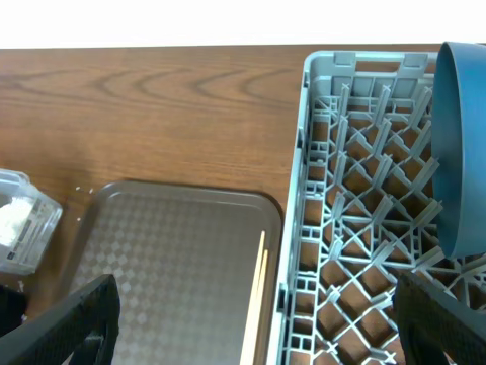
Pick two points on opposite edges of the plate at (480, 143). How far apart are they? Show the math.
Real size ≈ 16.5 cm
Edges: (481, 45), (481, 252)
Size in the image = 252 - 45 = 207 px
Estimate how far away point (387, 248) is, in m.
0.398
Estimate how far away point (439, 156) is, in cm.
37.4
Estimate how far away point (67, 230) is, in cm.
50.2
